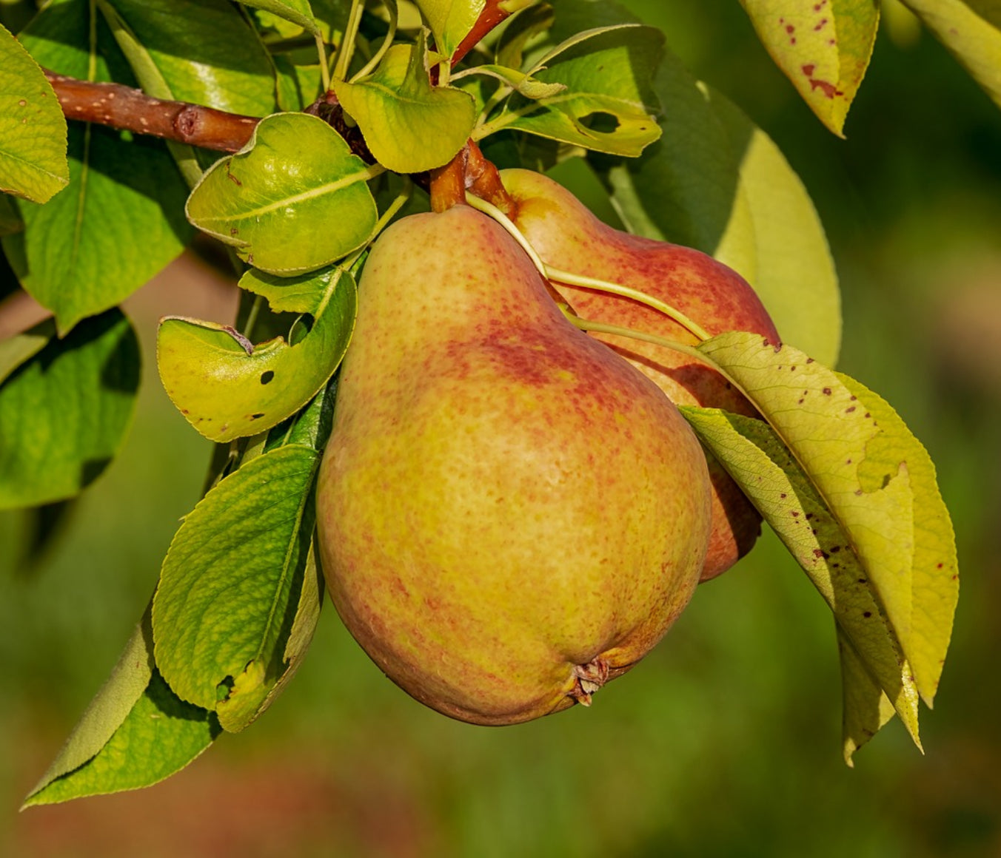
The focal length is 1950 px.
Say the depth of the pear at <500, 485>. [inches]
13.1 in
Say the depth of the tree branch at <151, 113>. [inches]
15.6 in
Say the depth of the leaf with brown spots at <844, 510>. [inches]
13.6 in
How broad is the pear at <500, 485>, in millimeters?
67 mm
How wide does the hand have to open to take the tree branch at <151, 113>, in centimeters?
0.7 cm
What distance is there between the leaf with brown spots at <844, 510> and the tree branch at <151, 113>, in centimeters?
16.1 cm
